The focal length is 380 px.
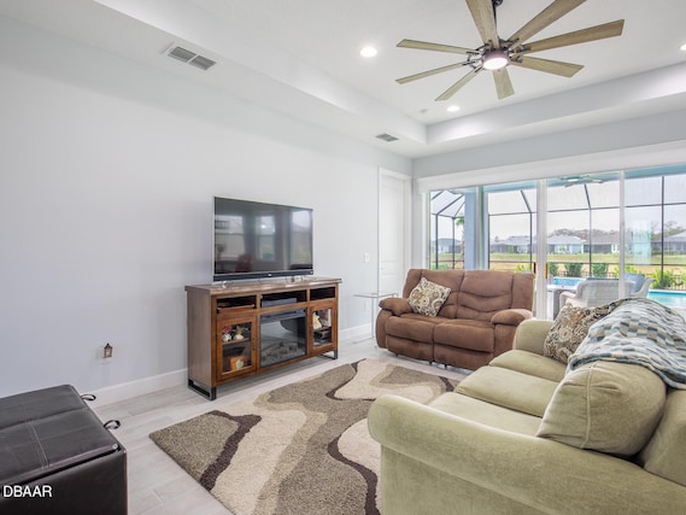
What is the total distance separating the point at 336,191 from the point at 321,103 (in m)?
1.25

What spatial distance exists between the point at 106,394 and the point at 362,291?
3259 millimetres

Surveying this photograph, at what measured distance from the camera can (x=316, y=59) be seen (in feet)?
11.7

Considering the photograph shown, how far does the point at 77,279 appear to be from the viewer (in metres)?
2.76

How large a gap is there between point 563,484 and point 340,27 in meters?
3.25

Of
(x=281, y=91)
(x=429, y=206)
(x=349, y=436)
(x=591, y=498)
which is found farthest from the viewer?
(x=429, y=206)

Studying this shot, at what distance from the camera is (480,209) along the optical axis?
5764mm

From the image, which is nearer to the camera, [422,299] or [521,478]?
[521,478]

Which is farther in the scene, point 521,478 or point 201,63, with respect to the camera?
point 201,63

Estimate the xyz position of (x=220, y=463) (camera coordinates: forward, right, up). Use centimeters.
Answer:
(208, -68, -114)

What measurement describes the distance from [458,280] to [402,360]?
1.16 meters

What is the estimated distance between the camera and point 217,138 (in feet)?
11.8

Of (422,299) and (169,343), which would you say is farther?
(422,299)

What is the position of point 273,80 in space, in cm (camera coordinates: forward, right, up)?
(335, -62, 158)

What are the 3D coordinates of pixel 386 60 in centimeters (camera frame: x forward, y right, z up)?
(358, 41, 186)

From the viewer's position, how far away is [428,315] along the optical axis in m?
4.30

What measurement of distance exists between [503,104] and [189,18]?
3.63 meters

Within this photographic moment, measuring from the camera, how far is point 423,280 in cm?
463

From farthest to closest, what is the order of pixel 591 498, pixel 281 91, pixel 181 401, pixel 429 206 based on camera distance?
pixel 429 206
pixel 281 91
pixel 181 401
pixel 591 498

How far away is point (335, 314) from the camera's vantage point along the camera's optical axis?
13.6 ft

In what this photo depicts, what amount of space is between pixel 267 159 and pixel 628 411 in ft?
12.2

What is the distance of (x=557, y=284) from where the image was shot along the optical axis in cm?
508

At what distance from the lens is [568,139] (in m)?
4.72
